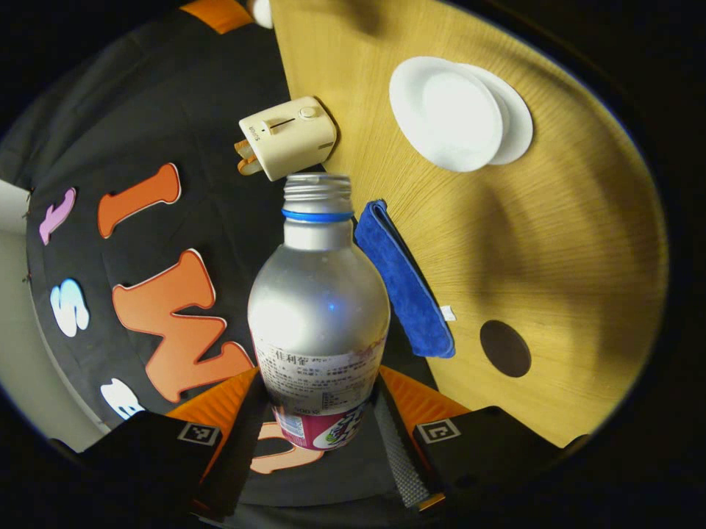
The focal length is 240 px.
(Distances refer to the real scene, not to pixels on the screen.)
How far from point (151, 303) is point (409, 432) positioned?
648 mm

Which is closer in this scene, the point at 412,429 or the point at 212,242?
the point at 412,429

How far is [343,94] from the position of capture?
0.285 metres

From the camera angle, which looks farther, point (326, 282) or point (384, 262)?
point (384, 262)

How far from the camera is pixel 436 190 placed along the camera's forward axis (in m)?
0.256

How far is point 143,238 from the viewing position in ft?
1.361

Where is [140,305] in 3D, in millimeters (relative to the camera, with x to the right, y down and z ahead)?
(-548, 123, 420)

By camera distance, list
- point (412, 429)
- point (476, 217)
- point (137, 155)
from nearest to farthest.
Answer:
point (412, 429) → point (476, 217) → point (137, 155)

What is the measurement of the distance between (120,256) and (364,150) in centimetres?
67.4

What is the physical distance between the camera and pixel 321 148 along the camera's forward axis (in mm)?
431

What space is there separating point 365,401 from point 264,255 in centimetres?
48.6

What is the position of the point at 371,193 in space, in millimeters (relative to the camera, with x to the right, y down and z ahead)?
(38, -156, 439)

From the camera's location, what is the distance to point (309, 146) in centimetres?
40.2

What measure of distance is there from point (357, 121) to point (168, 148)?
0.441m

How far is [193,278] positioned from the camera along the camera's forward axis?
470 mm

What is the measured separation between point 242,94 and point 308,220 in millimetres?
573

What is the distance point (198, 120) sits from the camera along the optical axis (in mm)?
357

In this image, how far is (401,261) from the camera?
0.420m

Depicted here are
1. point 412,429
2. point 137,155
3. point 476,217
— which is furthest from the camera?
point 137,155

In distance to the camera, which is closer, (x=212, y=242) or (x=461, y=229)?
(x=461, y=229)

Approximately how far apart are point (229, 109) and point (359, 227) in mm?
453

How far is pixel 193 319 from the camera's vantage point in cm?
45.5

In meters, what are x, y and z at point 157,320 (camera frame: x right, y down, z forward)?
(-0.486, 0.165, 0.427)
